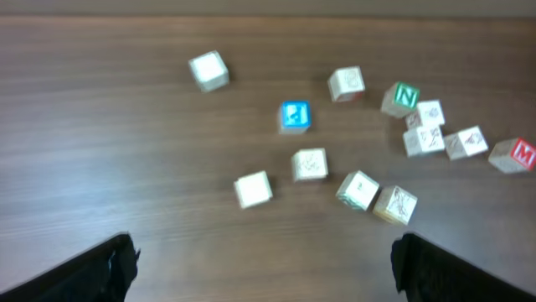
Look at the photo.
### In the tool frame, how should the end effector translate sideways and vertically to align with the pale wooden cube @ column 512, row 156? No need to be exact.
292 millimeters to the right, 74 millimeters down

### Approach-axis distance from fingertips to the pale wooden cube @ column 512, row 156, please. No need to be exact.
About 217 millimeters

